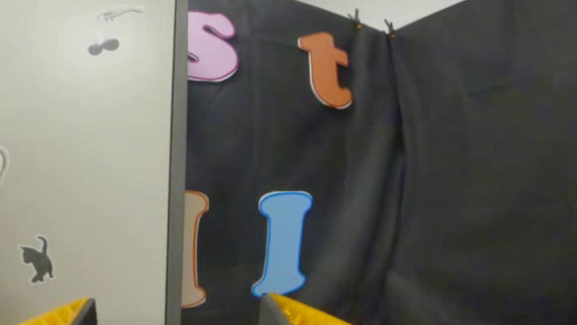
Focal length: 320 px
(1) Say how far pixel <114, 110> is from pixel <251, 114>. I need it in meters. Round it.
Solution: Approximately 0.47 meters
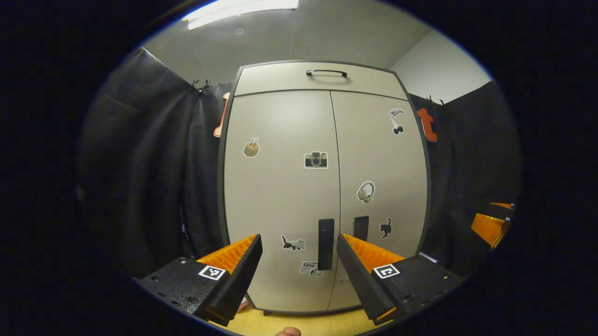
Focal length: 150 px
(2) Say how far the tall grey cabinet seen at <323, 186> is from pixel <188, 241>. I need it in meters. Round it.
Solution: Approximately 0.74 meters
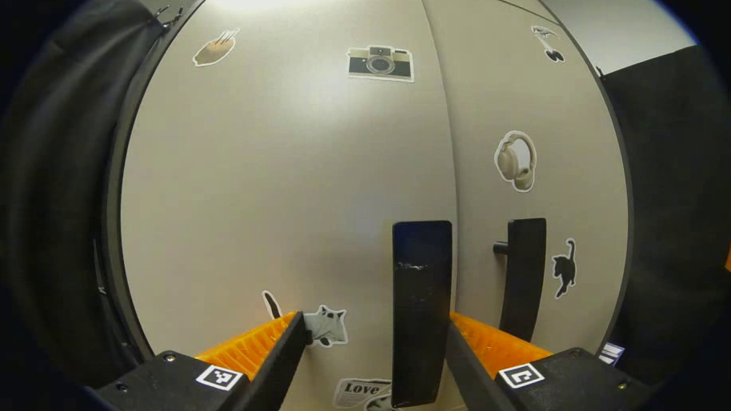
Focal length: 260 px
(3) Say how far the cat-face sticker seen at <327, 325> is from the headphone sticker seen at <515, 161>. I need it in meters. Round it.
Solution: Approximately 0.18 meters
